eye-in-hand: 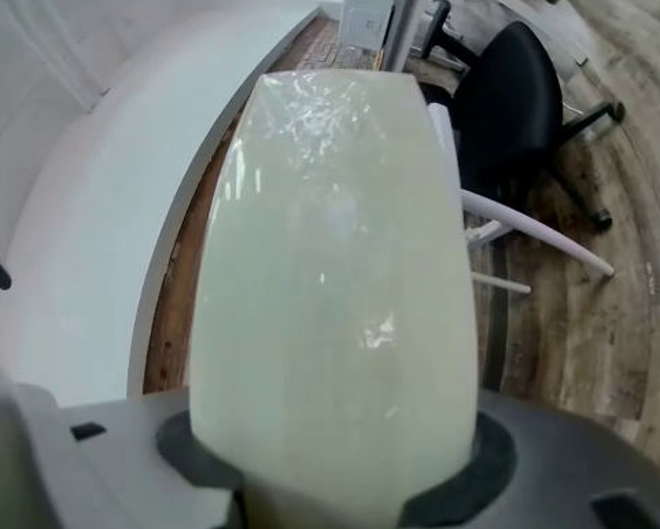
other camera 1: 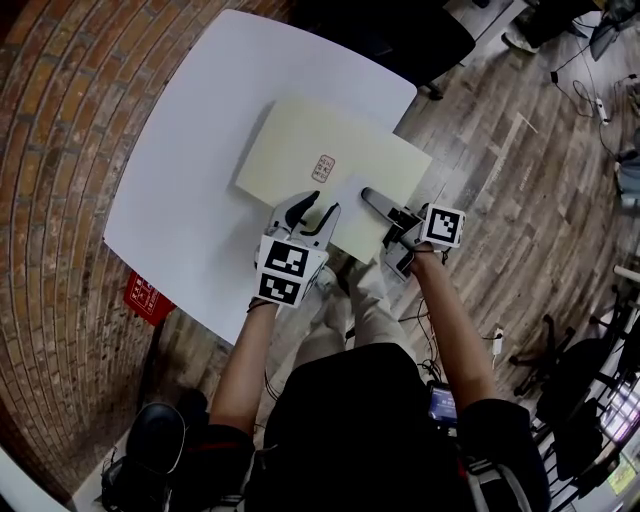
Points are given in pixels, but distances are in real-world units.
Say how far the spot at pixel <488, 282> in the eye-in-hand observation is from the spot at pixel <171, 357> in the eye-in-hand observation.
Approximately 126.3 cm

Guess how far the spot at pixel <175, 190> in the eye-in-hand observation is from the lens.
Approximately 64.4 cm

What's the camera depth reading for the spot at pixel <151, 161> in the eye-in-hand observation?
Approximately 67.3 cm

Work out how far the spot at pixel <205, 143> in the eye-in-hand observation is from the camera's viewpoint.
Approximately 72.5 cm

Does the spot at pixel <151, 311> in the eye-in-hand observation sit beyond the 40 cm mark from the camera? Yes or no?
Yes

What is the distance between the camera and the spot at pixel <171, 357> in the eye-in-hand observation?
Approximately 62.6 cm

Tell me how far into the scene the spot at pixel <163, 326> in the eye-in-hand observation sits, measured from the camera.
Approximately 65.1 cm

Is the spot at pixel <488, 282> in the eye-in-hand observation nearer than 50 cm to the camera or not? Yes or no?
No

